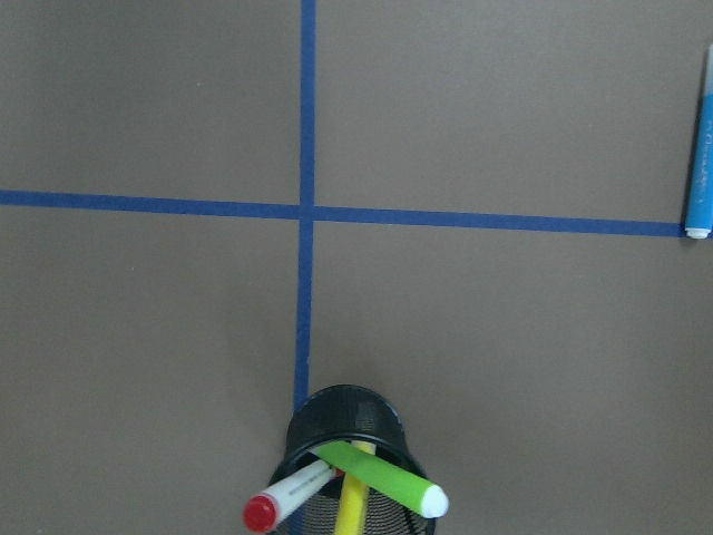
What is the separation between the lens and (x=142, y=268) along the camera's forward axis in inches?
13.01

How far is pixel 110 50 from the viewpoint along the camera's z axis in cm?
31.6

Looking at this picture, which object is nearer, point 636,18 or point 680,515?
point 636,18

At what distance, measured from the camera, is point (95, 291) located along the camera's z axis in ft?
1.08

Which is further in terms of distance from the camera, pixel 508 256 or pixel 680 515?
pixel 680 515

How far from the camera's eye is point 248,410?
1.132ft

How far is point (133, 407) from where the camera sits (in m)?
0.34

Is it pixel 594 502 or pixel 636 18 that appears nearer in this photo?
pixel 636 18

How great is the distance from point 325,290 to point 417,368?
82 millimetres

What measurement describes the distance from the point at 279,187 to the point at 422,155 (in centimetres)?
9.6

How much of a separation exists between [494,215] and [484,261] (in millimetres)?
31

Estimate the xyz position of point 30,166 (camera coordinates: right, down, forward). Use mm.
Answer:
(-203, -62, 320)

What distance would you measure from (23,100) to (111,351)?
0.542 feet

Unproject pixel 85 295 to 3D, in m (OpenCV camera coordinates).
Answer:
(-0.174, 0.019, 0.330)

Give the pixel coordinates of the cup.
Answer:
[347, 411]

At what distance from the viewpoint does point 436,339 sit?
34.9 cm

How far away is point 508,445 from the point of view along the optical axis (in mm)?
360

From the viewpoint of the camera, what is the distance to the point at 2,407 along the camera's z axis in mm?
334
